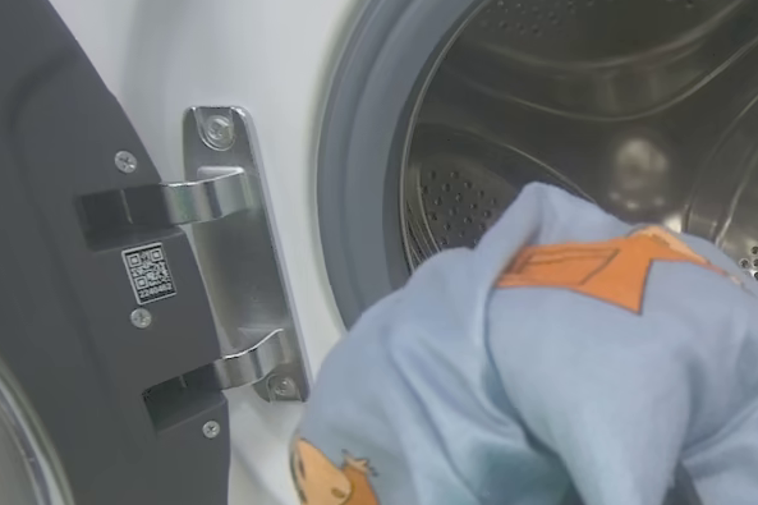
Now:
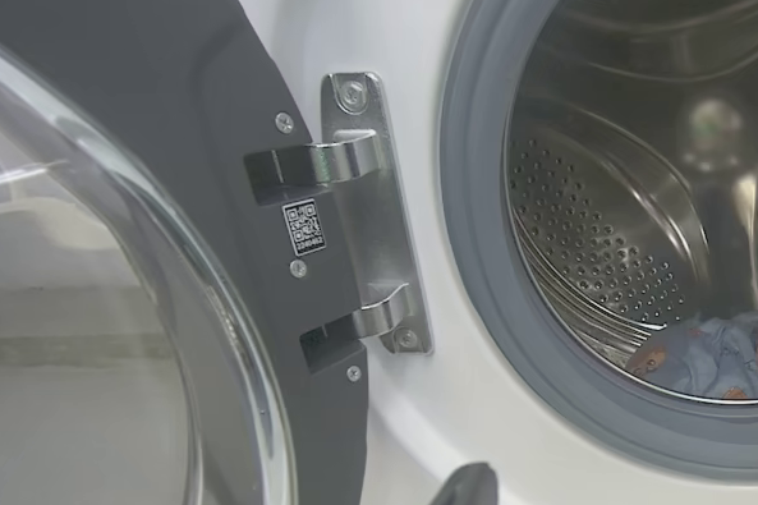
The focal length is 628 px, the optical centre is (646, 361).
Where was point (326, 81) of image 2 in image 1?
[189, 115]
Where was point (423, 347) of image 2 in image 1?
[301, 395]
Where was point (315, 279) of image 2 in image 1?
[163, 328]
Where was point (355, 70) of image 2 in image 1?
[221, 104]
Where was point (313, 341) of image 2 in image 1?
[160, 396]
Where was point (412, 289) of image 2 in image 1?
[287, 334]
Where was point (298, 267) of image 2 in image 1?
[141, 317]
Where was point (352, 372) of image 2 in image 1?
[208, 428]
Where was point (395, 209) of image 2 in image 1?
[267, 250]
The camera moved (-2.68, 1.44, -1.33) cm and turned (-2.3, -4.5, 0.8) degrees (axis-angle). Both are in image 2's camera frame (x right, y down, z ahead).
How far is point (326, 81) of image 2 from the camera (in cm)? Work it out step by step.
Match in image 1: (189, 115)
Lens distortion: too large to triangulate
Depth by eye ~ 27.1 cm
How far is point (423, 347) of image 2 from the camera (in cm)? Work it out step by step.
Match in image 1: (301, 395)
Lens distortion: small
Corrected for the turn = (301, 395) rotated by (2.3, 4.5, -0.8) degrees = (363, 373)
Shift in x = 363 - 423 = -60 px
Pixels from centre = 363 - 646 = -283 px
Depth = (focal length * move right - pixels from centre * move ahead) / shift = (628 * (-2.68) - (-283) * (-1.33)) / (-60) = (-1683.04 - 376.39) / (-60) = -2059.43 / (-60) = 34.3 cm
